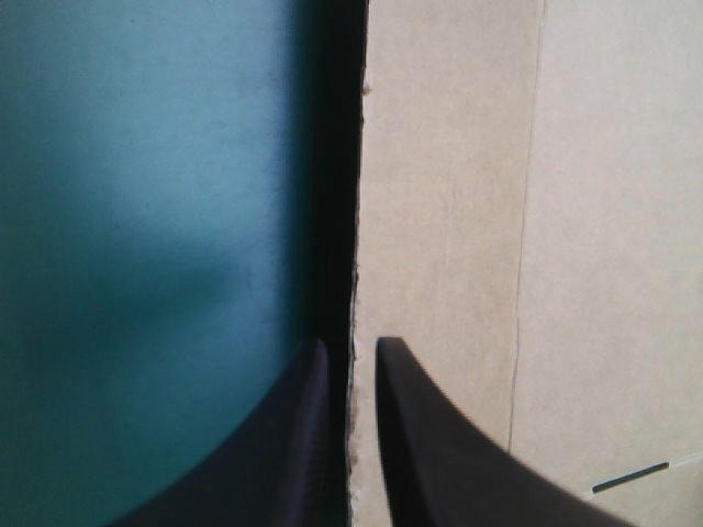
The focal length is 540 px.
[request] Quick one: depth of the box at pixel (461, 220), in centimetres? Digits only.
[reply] 21.3
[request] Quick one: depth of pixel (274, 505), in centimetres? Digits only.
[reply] 6.1
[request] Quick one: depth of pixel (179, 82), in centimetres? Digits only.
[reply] 17.0
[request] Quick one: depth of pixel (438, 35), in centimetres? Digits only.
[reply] 19.8
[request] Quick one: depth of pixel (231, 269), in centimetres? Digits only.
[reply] 18.4
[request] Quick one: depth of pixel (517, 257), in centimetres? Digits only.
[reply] 23.6
